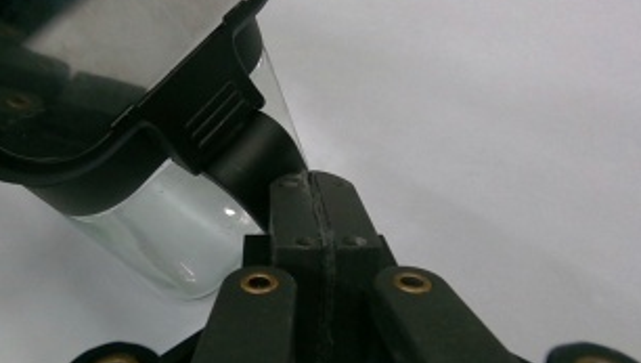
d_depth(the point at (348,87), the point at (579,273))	6.0 cm
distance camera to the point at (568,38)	19.6 cm
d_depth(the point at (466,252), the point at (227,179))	6.9 cm
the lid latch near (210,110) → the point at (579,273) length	11.9 cm
